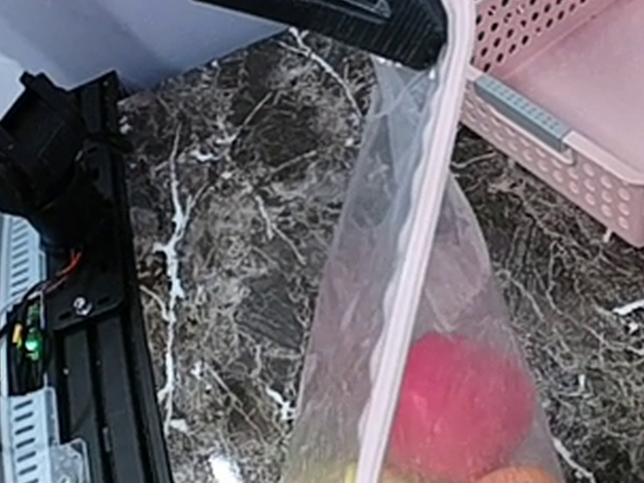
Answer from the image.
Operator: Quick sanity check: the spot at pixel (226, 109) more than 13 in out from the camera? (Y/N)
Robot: Y
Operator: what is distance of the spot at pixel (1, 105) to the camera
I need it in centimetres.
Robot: It's roughly 47 cm from the lens.
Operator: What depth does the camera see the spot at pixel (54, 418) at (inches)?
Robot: I'd estimate 19 in.
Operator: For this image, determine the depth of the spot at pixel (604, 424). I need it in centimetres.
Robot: I'd say 39 cm.
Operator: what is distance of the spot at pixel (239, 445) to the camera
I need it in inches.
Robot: That's 18 in.
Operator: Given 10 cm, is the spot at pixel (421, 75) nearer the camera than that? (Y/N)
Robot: N
